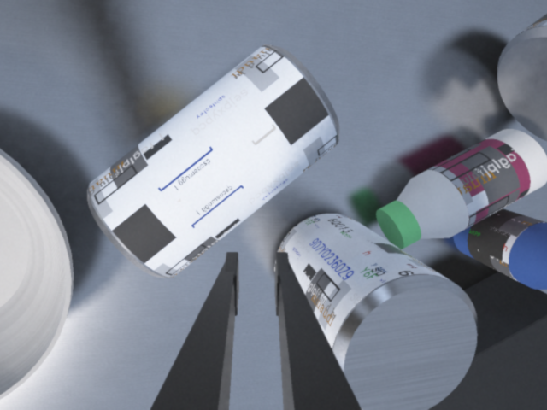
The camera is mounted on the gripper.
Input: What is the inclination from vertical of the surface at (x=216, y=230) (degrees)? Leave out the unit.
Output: 48
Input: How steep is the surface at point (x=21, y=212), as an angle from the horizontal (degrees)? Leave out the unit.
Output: 34
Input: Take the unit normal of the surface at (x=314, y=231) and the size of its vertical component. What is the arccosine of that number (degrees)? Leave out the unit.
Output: 90
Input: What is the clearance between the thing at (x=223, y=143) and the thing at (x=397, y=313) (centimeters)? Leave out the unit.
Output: 3.8
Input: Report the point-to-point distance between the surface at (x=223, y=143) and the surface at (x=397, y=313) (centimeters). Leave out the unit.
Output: 10.7
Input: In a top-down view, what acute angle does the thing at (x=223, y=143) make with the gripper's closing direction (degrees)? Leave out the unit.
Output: 38
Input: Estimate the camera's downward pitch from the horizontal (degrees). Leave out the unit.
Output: 70
